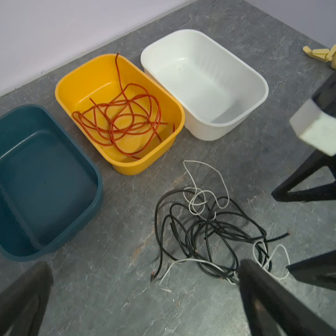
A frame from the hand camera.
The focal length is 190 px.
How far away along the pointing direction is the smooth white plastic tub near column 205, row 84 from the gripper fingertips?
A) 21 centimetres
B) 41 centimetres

B)

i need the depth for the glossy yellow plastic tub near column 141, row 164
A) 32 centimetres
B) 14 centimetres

A)

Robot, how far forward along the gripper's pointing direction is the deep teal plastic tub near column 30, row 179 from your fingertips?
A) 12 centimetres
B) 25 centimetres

B)

